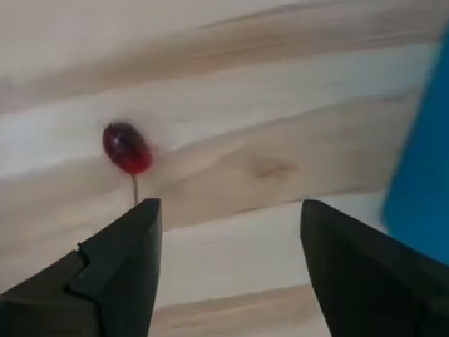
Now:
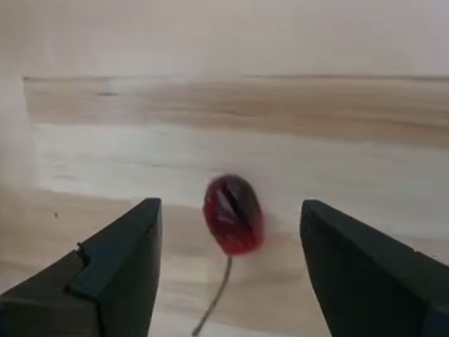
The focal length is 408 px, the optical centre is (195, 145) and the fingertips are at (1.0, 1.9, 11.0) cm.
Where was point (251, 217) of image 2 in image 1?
[139, 147]
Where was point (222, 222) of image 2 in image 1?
[119, 155]
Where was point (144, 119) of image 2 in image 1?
[45, 101]
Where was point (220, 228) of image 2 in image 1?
[119, 160]
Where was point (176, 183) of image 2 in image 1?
[80, 142]
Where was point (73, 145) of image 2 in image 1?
out of view
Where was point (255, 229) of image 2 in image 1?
[145, 155]
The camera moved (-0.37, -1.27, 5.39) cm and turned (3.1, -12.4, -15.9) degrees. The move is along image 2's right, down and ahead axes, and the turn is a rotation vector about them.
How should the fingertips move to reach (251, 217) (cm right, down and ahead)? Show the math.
Match in image 1: (139, 147)
Lens distortion: small
With the camera's turn undone = (139, 147) rotated by (-3.1, 12.4, 15.9) degrees = (225, 166)
Parallax in y = 166 − 217 = -51 px
Pixels from centre = 166 − 145 = 21 px
Depth = (focal length × move down − pixels from centre × move ahead) ÷ parallax = (408 × (-1.27) − 21 × 5.39) ÷ (-51) = (-518.16 − 113.19) ÷ (-51) = -631.35 ÷ (-51) = 12.4 cm
Right of the camera = (x − centre x) × depth ÷ focal length = (251 − 195) × 12.4 ÷ 408 = 1.7 cm
Down from the camera = (y − centre y) × depth ÷ focal length = (217 − 145) × 12.4 ÷ 408 = 2.2 cm
From the fingertips = (right, down, depth) − fingertips = (1.7, 2.2, 12.4) − (1.0, 1.9, 11.0) = (0.7, 0.3, 1.4) cm
Would the fingertips close on that exact spot? maybe
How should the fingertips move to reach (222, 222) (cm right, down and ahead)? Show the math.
Match in image 1: (119, 155)
Lens distortion: small
With the camera's turn undone = (119, 155) rotated by (-3.1, 12.4, 15.9) degrees = (204, 168)
Parallax in y = 168 − 222 = -54 px
Pixels from centre = 168 − 145 = 23 px
Depth = (focal length × move down − pixels from centre × move ahead) ÷ parallax = (408 × (-1.27) − 23 × 5.39) ÷ (-54) = (-518.16 − 123.97) ÷ (-54) = -642.13 ÷ (-54) = 11.9 cm
Right of the camera = (x − centre x) × depth ÷ focal length = (222 − 195) × 11.9 ÷ 408 = 0.8 cm
Down from the camera = (y − centre y) × depth ÷ focal length = (222 − 145) × 11.9 ÷ 408 = 2.2 cm
From the fingertips = (right, down, depth) − fingertips = (0.8, 2.2, 11.9) − (1.0, 1.9, 11.0) = (-0.2, 0.3, 0.9) cm
Would the fingertips close on that exact spot? maybe
